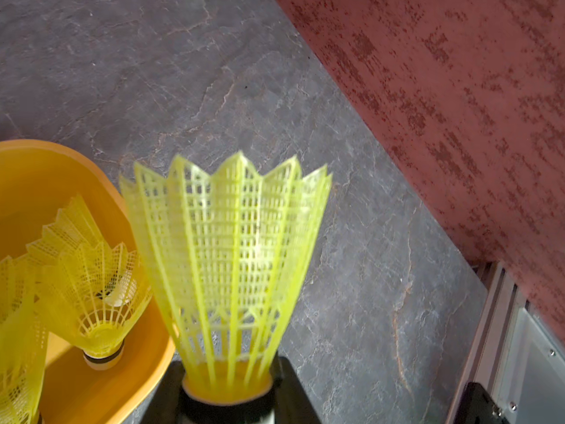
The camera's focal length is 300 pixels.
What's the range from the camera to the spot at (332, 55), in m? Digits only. 0.542
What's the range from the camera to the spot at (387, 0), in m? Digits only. 0.461
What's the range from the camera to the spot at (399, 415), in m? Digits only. 0.341
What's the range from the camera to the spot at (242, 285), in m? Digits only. 0.068
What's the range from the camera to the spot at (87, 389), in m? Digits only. 0.184
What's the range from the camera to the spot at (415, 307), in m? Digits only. 0.412
